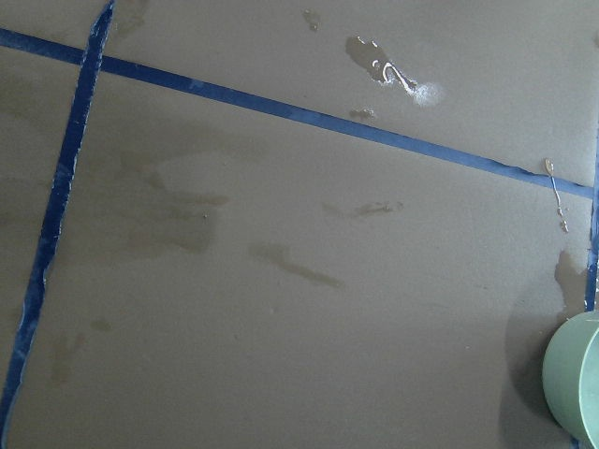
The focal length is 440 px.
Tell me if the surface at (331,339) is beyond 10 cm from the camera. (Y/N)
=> Y.
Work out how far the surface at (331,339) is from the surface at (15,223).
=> Roughly 20.3 cm.
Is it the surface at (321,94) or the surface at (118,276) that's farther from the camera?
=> The surface at (321,94).
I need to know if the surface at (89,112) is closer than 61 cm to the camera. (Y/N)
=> Y.
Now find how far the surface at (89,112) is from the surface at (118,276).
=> Roughly 9.9 cm.
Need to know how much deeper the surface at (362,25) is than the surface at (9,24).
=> Roughly 6.2 cm.
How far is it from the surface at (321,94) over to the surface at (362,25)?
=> Roughly 6.2 cm.
